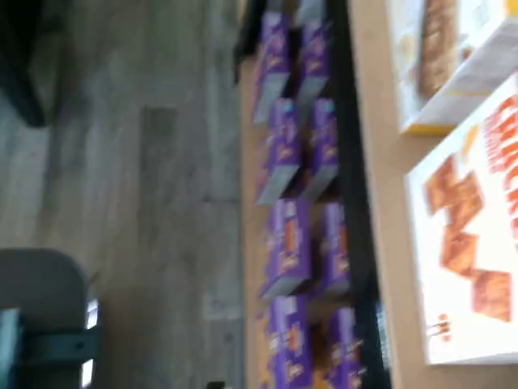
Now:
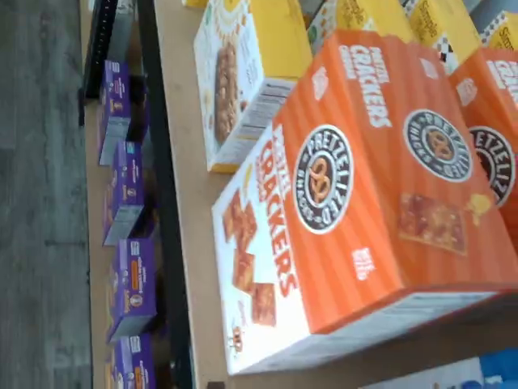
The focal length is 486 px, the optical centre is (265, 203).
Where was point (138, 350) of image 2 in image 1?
[295, 311]
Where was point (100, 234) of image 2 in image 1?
[254, 193]
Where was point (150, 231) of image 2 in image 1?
[300, 191]
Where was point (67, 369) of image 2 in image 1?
[221, 321]
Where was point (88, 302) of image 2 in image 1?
[240, 257]
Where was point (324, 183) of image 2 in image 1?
out of view
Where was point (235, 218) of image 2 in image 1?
[446, 189]
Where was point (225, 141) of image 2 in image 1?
[432, 97]
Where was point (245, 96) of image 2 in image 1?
[472, 41]
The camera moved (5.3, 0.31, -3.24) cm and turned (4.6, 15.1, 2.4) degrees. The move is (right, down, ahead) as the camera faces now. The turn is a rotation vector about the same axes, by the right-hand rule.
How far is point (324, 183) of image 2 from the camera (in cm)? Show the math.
Match in image 1: out of view, so can't triangulate
Depth by eye ≈ 25.1 cm
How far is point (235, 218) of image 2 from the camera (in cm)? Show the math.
Match in image 1: (446, 189)
Lens distortion: small
Without the rotation = (446, 189) rotated by (-4.6, -15.1, -2.4) degrees = (310, 223)
Parallax in x = 310 − 235 = 75 px
Pixels from centre = 310 − 265 = 45 px
Depth = (focal length × move right − pixels from centre × move ahead) ÷ parallax = (486 × 5.3 − 45 × (-3.24)) ÷ 75 = (2575.8 − (-145.8)) ÷ 75 = 2721.6 ÷ 75 = 36.3 cm
